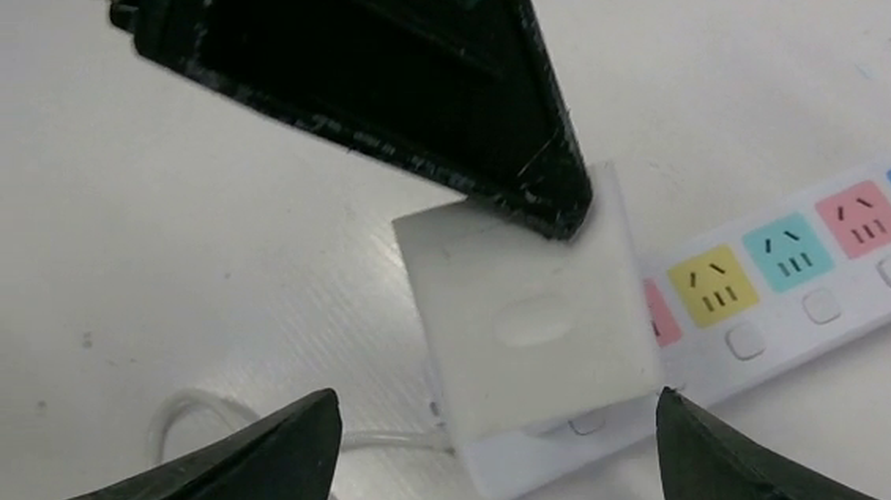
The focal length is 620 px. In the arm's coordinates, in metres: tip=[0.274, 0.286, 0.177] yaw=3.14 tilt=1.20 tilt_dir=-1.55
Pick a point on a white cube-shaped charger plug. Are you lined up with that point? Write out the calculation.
White cube-shaped charger plug: pixel (538, 332)
Where the gripper would land if lowered straight down: (495, 406)
Error right in the picture ~ 0.011 m
Error up in the picture ~ 0.015 m
Picture right, in the arm's axes = (cos(yaw), sin(yaw)) = (cos(3.14), sin(3.14)) = (-1.000, 0.002)
Picture up, in the arm's axes = (-sin(yaw), cos(yaw)) = (-0.002, -1.000)
Move = error right * picture right + error up * picture up = 0.011 * (-1.000, 0.002) + 0.015 * (-0.002, -1.000) = (-0.011, -0.015) m
Target = tip + move = (0.274, 0.286) + (-0.011, -0.015) = (0.263, 0.271) m
Distance to move = sqrt((-0.011)**2 + (-0.015)**2) = 0.019 m
Lined up (within 0.02 m)? 0.019 < 0.02, so yes
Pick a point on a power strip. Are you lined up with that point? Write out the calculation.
Power strip: pixel (786, 284)
Where the gripper would land if lowered straight down: (495, 406)
Error right in the picture ~ 0.125 m
Error up in the picture ~ 0.085 m
Picture right, in the arm's axes = (cos(yaw), sin(yaw)) = (cos(3.14), sin(3.14)) = (-1.000, 0.002)
Picture up, in the arm's axes = (-sin(yaw), cos(yaw)) = (-0.002, -1.000)
Move = error right * picture right + error up * picture up = 0.125 * (-1.000, 0.002) + 0.085 * (-0.002, -1.000) = (-0.125, -0.085) m
Target = tip + move = (0.274, 0.286) + (-0.125, -0.085) = (0.149, 0.201) m
Distance to move = sqrt((-0.125)**2 + (-0.085)**2) = 0.151 m
Lined up (within 0.02 m)? 0.151 >= 0.02, so no
